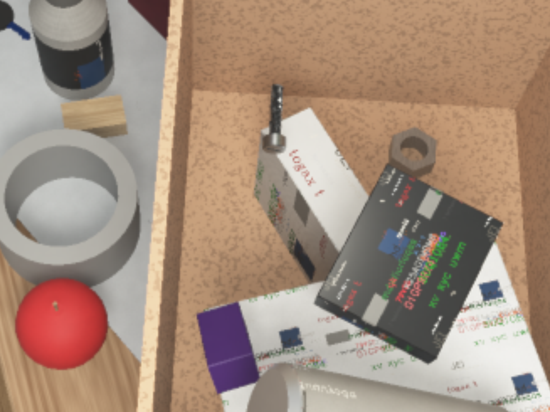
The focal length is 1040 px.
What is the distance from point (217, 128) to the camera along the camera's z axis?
78.3 cm

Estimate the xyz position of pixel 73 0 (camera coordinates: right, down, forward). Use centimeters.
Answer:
(-13.5, -13.7, 70.3)

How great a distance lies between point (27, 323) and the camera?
65.7cm

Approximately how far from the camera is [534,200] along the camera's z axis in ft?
2.438

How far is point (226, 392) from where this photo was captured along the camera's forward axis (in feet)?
1.913

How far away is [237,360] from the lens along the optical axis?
1.820ft

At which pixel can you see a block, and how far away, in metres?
(96, 116), 0.764 metres

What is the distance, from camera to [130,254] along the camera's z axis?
732 millimetres

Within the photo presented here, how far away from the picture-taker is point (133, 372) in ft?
2.298

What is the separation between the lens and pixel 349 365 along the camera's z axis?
585mm

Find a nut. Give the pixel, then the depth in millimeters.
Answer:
(416, 143), 780 millimeters

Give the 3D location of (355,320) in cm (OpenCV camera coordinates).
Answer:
(4.4, 6.3, 57.0)
